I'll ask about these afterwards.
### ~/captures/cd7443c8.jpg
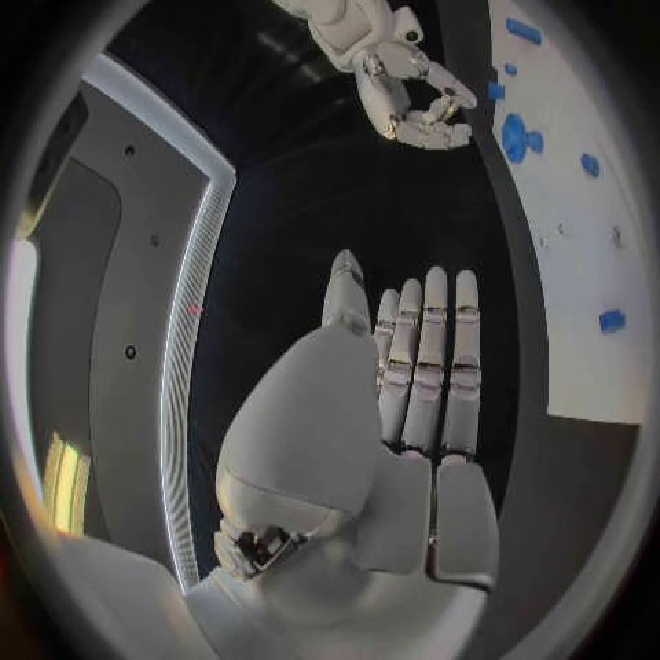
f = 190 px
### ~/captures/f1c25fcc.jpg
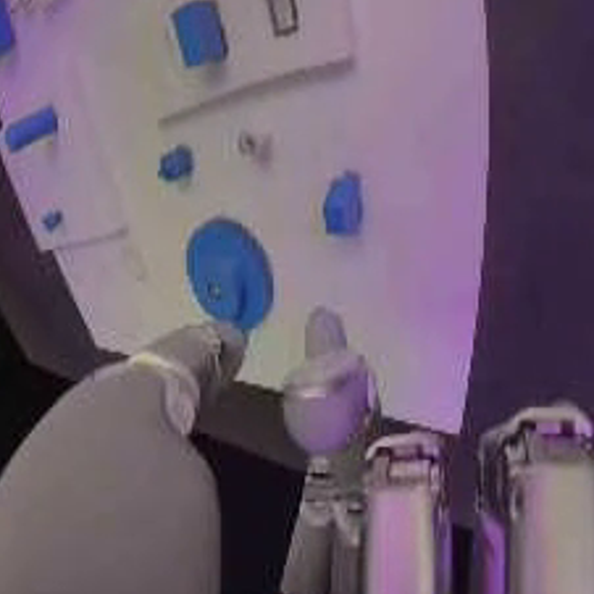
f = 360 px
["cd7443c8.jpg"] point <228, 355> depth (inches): 37
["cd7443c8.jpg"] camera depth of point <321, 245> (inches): 31
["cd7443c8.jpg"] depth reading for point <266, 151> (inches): 47
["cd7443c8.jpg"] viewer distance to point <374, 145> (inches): 31
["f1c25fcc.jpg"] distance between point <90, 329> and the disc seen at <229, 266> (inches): 9
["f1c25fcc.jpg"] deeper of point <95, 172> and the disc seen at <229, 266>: point <95, 172>
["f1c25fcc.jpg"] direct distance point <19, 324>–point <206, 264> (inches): 18
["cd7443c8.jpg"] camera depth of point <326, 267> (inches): 30
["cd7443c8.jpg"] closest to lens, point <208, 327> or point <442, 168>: point <442, 168>
